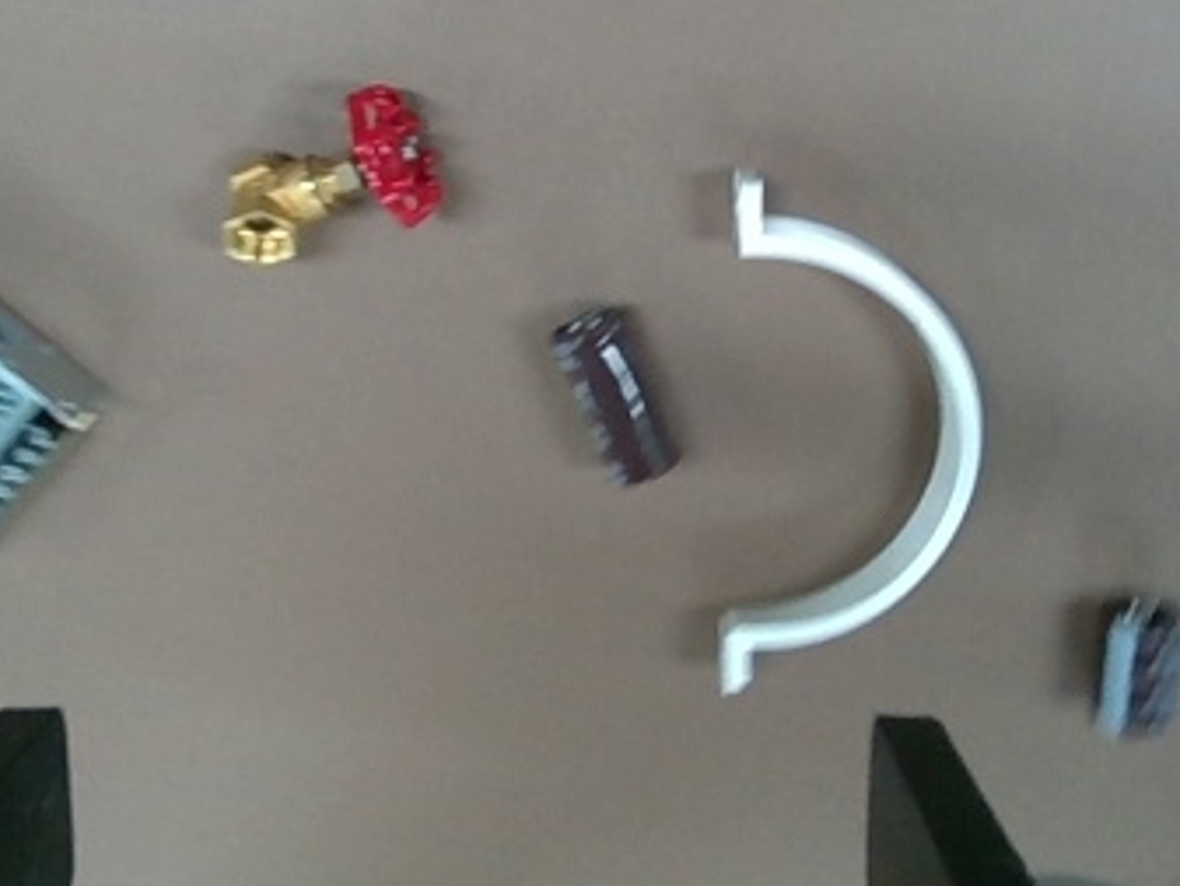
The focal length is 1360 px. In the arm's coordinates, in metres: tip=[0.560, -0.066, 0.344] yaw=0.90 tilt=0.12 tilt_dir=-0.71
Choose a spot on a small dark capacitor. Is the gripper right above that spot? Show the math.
Small dark capacitor: at (1132, 667)
Where the gripper would land: (530, 251)
Gap right in the image ~ 0.228 m
Gap up in the image ~ -0.161 m
Image right, in the arm's axes = (cos(yaw), sin(yaw)) = (cos(0.90), sin(0.90)) = (0.622, 0.783)
Image up, in the arm's axes = (-sin(yaw), cos(yaw)) = (-0.783, 0.622)
Move = gap right * image right + gap up * image up = 0.228 * (0.622, 0.783) + (-0.161) * (-0.783, 0.622) = (0.268, 0.078) m
Target = tip + move = (0.560, -0.066) + (0.268, 0.078) = (0.828, 0.012) m
Length of the move = sqrt(0.268**2 + 0.078**2) = 0.279 m
Lined up (within 0.02 m)? 0.279 >= 0.02, so no
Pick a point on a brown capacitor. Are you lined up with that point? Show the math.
Brown capacitor: at (618, 397)
Where the gripper would land: (530, 251)
Gap right in the image ~ 0.032 m
Gap up in the image ~ -0.051 m
Image right, in the arm's axes = (cos(yaw), sin(yaw)) = (cos(0.90), sin(0.90)) = (0.622, 0.783)
Image up, in the arm's axes = (-sin(yaw), cos(yaw)) = (-0.783, 0.622)
Move = gap right * image right + gap up * image up = 0.032 * (0.622, 0.783) + (-0.051) * (-0.783, 0.622) = (0.060, -0.007) m
Target = tip + move = (0.560, -0.066) + (0.060, -0.007) = (0.620, -0.073) m
Length of the move = sqrt(0.060**2 + (-0.007)**2) = 0.060 m
Lined up (within 0.02 m)? 0.060 >= 0.02, so no
